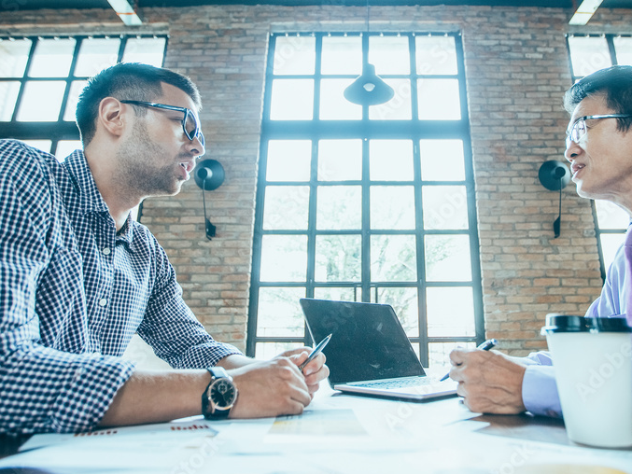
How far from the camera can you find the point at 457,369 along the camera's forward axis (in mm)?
984

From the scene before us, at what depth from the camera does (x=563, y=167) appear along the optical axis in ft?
11.8

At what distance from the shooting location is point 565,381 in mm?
620

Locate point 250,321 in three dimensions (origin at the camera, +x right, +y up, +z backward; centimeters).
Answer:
(-57, -77, -395)

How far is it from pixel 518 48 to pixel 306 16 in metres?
2.43

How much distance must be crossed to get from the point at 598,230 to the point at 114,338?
4.11 m

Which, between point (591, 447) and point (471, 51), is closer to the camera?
point (591, 447)

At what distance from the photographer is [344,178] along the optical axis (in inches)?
167

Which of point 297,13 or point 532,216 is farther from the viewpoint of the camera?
point 297,13

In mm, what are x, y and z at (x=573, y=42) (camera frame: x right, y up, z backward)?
(3001, 2265, -4360)

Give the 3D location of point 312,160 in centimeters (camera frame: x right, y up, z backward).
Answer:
(-2, 81, -432)

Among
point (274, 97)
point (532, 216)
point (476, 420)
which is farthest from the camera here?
point (274, 97)

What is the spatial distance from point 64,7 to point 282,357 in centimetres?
567

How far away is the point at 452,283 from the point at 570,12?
3.43m

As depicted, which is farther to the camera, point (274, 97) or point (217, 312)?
point (274, 97)

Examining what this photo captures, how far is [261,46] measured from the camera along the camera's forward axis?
181 inches

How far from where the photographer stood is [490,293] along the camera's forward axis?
3654 millimetres

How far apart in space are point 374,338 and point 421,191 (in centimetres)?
279

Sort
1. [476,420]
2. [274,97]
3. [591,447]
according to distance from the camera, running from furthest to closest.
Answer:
[274,97], [476,420], [591,447]

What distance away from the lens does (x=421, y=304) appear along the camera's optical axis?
383 centimetres

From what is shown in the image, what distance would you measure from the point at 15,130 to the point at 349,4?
3.85 meters

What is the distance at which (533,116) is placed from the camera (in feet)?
13.2

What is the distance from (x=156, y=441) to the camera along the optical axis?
71 centimetres
